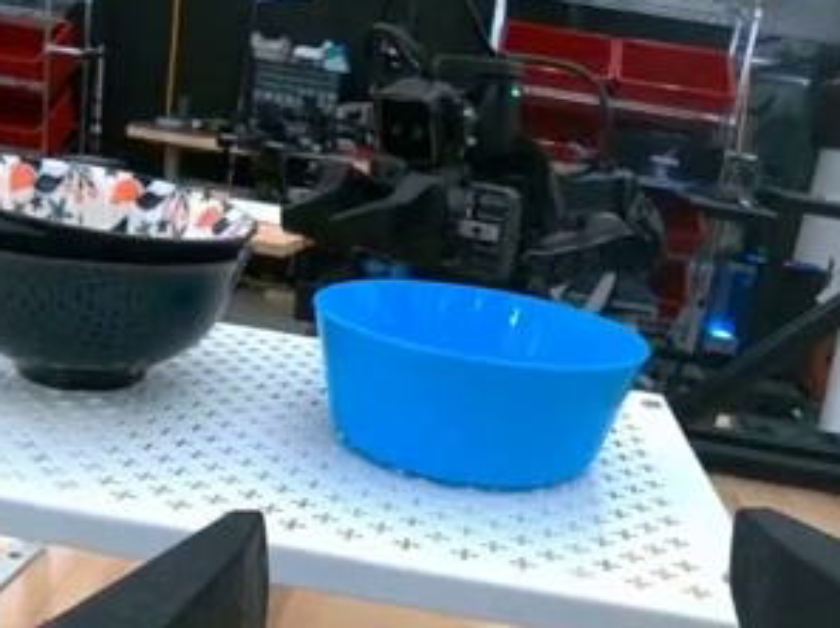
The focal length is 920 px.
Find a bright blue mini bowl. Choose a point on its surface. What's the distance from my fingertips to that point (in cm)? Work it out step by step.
Where the fingertips would meet: at (511, 559), depth ≈ 11.0 cm
Bright blue mini bowl: at (479, 377), depth ≈ 27.3 cm
Ahead = object depth - fingertip depth = 27.3 - 11.0 = 16.3 cm
Right of the fingertips ≈ 0.6 cm
Down from the fingertips ≈ -2.6 cm
Distance = √(ahead² + right² + down²) = √(16.3² + 0.6² + (-2.6)²) = 16.5 cm
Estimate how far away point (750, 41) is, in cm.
340.1
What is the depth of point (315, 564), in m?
0.24
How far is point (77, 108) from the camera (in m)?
3.58
